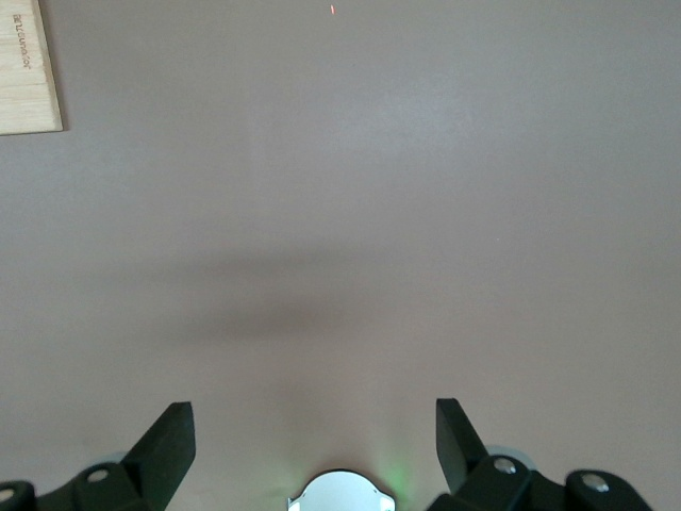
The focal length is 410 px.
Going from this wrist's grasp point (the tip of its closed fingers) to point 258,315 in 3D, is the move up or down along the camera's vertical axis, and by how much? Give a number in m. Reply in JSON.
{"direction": "down", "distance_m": 0.034}

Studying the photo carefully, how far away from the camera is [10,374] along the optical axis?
69.5 centimetres

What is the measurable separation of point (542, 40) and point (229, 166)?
0.483m

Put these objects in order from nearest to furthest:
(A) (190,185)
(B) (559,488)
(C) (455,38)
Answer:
(B) (559,488), (C) (455,38), (A) (190,185)

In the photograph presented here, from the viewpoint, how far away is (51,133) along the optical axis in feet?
2.013

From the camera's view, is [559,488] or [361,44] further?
[361,44]

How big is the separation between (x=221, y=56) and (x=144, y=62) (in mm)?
115

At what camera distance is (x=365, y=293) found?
2.140 ft

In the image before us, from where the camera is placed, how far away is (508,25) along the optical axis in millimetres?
571

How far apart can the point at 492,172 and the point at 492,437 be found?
1.445 feet

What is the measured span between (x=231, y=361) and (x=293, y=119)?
0.398m

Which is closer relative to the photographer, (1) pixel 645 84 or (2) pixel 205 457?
(1) pixel 645 84

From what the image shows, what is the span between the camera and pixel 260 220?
634 mm

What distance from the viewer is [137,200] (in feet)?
2.074

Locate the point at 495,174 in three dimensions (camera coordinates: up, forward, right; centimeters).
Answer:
(12.4, 61.1, 22.6)

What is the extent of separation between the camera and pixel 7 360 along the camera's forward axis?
69.0 centimetres

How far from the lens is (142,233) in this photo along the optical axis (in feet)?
2.105

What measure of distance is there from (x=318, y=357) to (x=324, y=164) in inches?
12.13

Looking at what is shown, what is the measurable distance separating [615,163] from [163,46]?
68.2cm

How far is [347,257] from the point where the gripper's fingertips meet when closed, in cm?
48.2

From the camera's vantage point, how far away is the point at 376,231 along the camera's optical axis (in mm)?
633

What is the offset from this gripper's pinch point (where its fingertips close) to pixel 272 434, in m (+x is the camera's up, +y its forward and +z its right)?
(-0.246, 0.542, -0.110)

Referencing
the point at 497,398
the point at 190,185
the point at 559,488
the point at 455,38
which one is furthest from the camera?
the point at 497,398

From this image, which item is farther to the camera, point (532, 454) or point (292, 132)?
point (532, 454)

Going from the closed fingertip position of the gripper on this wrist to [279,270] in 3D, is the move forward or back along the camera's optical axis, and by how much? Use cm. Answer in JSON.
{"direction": "forward", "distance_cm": 48.5}

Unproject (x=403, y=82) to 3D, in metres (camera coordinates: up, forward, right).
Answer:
(0.251, 0.589, 0.087)

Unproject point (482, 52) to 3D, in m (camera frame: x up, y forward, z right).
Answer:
(0.290, 0.579, 0.197)
